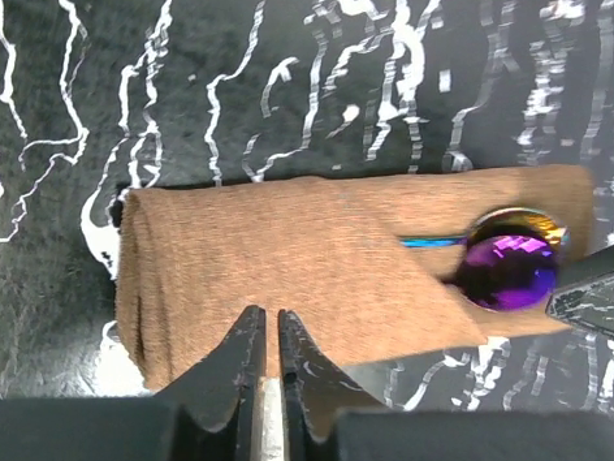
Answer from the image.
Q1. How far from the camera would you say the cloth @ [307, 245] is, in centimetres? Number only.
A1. 20.4

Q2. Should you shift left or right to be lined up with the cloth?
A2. right

